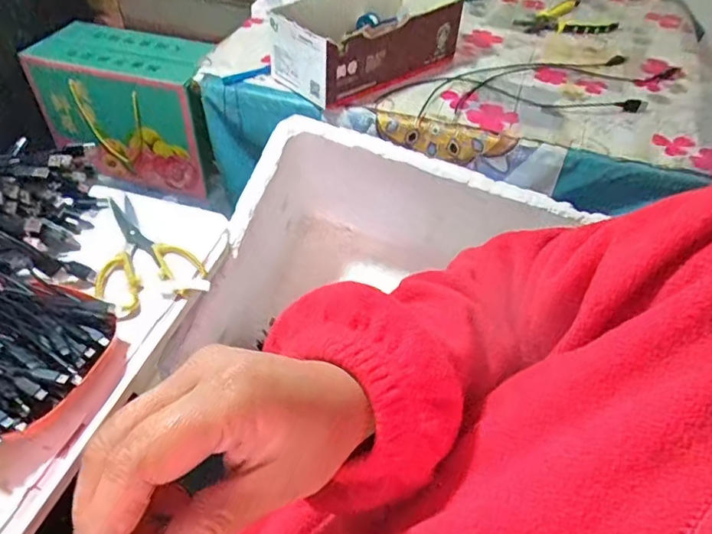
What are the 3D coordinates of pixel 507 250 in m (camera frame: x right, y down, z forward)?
(0.102, -0.011, 0.370)

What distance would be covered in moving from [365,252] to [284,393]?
0.649m

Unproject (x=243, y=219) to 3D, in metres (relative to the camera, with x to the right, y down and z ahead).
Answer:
(-0.122, -0.052, 0.597)

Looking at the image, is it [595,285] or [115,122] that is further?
[115,122]

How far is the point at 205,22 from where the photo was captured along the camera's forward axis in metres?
0.961

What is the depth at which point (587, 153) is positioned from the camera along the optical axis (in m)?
0.689

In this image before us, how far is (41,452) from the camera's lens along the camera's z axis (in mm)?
416

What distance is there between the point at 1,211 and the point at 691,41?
1.111 metres

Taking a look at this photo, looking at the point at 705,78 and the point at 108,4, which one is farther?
the point at 108,4

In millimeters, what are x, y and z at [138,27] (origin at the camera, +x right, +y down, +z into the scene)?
(-407, -448, 1033)

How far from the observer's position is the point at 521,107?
0.728 metres

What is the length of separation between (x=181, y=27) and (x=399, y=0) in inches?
16.27

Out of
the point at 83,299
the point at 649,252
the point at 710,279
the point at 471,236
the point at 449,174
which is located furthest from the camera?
the point at 471,236

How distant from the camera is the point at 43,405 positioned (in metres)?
0.402

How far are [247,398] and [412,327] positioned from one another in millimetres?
106

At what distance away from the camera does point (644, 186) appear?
2.267 feet

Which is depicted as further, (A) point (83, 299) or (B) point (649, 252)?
(A) point (83, 299)

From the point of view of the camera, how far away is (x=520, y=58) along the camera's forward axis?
865 mm

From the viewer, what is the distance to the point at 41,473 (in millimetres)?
403

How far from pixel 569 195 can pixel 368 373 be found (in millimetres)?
565

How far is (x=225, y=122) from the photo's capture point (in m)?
0.794

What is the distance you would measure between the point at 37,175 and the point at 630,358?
21.70 inches

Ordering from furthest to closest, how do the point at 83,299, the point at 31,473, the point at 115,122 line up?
the point at 115,122 > the point at 83,299 > the point at 31,473
